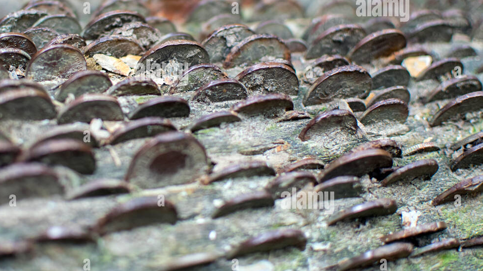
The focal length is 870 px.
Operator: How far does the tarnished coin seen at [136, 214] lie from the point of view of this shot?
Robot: Roughly 9.0 inches from the viewpoint.
